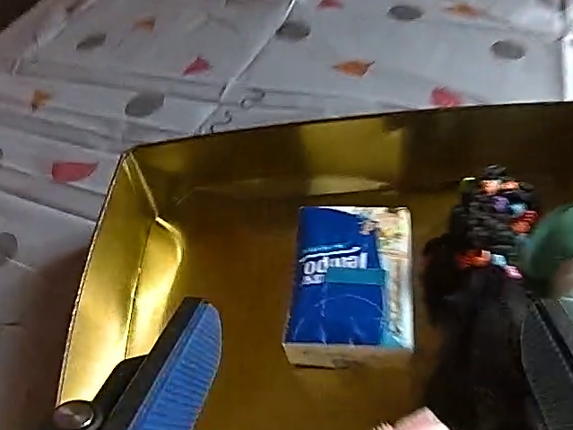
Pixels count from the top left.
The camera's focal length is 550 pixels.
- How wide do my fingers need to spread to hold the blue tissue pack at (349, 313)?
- 5.1cm wide.
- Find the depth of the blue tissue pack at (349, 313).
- 22.2cm.
